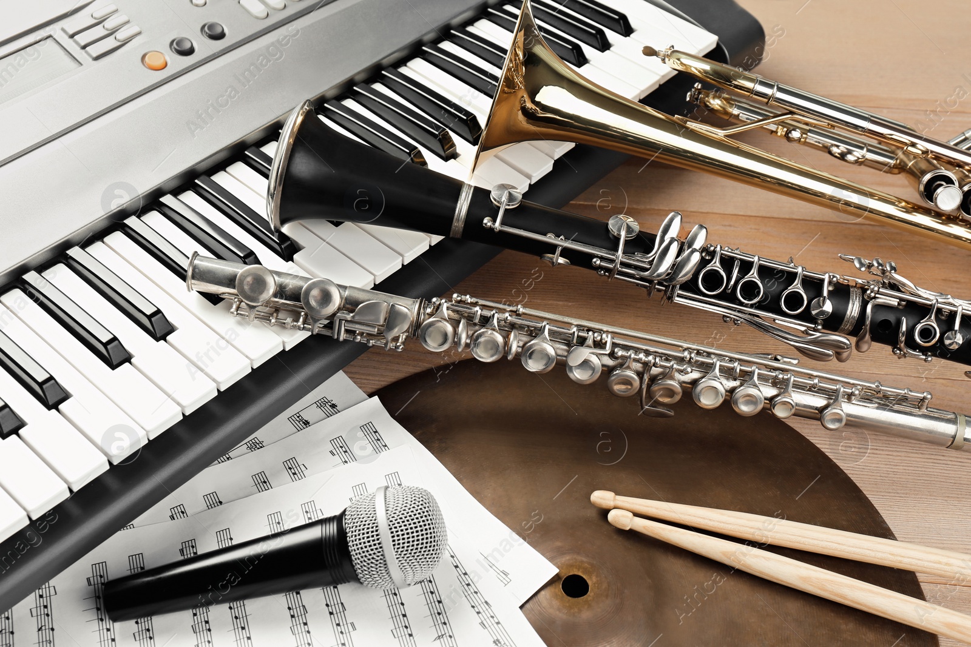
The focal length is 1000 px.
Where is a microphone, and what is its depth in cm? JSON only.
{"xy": [298, 558], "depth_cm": 51.2}
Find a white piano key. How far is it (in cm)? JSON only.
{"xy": [354, 248], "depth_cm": 56.5}
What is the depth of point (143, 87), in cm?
56.6
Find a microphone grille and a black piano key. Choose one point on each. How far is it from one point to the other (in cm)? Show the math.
Microphone grille: at (404, 535), depth ≈ 49.4 cm
Black piano key: at (76, 320), depth ≈ 51.3 cm
Gap in the image plane ≈ 20.1 cm
Depth gap = 51.3 - 49.4 = 1.9 cm
Total distance = √(gap in the image plane² + depth gap²) = √(20.1² + 1.9²) = 20.2 cm
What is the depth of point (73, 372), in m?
0.501
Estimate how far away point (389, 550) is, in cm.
49.3
